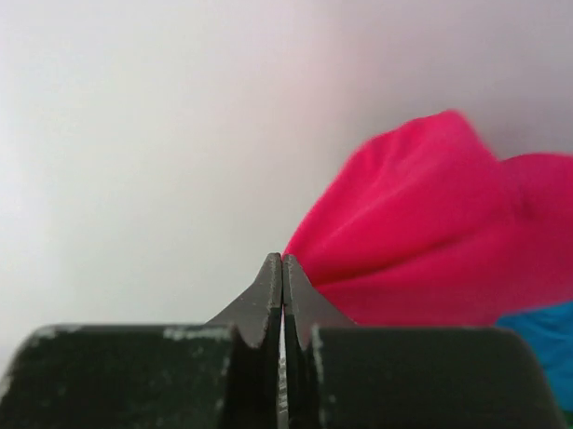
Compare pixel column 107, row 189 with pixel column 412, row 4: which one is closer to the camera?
Pixel column 412, row 4, by the look of it.

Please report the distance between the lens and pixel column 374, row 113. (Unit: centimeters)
I'd estimate 34.8 centimeters.

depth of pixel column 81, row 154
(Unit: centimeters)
I'd estimate 32.4 centimeters.

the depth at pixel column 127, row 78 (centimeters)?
Estimated at 29.8 centimeters.

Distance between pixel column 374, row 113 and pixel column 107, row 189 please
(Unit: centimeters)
I get 26.9 centimeters.

